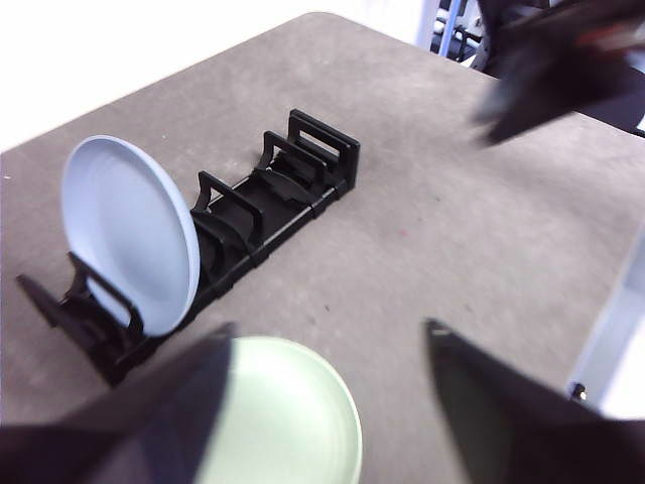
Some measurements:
camera-to-point at (x=318, y=273) distance: 0.55 m
the green plate @ (x=286, y=425) depth from viewpoint: 0.43 m
measured depth of the point at (x=67, y=375): 0.46 m
the blue plate @ (x=126, y=226) depth (from camera): 0.47 m
nearest to cam (the point at (x=221, y=306)|the point at (x=503, y=220)): The point at (x=221, y=306)
Euclidean distance the blue plate @ (x=126, y=226) to the green plate @ (x=286, y=425): 0.25 m
estimated 3D distance, the rack @ (x=303, y=171) to the point at (x=67, y=375): 0.37 m
depth to the rack @ (x=303, y=171): 0.65 m
